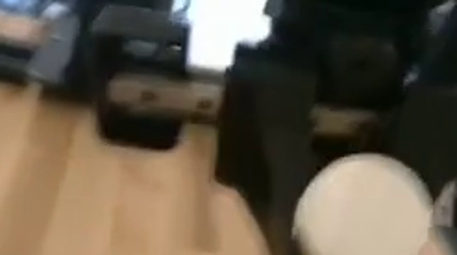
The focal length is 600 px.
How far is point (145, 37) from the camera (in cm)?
20.4
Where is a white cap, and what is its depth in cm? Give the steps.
Position in the image: (365, 206)
Edges: (305, 190), (426, 240)
Size in pixels = √((426 - 305)² + (240 - 190)²) = 131 px
True size ≈ 2.6 cm
Depth = focal length × true size / size in pixels = 600 × 2.6 / 131 = 11.9 cm
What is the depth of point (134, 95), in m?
0.216
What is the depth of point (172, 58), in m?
0.214
